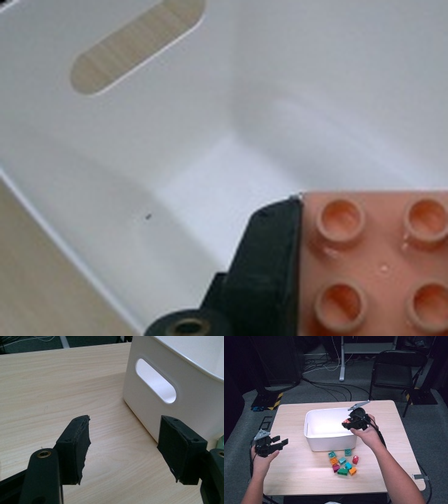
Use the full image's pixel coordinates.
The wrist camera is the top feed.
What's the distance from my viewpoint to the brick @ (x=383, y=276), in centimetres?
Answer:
Its depth is about 9.2 cm.
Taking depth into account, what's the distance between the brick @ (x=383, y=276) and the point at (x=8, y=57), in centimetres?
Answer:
Roughly 20.5 cm.
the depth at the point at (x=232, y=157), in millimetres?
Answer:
It's about 356 mm away.
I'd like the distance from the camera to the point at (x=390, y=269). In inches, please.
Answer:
3.7 in, roughly.
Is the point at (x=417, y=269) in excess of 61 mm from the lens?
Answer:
yes
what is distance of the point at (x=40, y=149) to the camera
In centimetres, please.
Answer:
The camera is 27.2 cm from the point at (x=40, y=149).
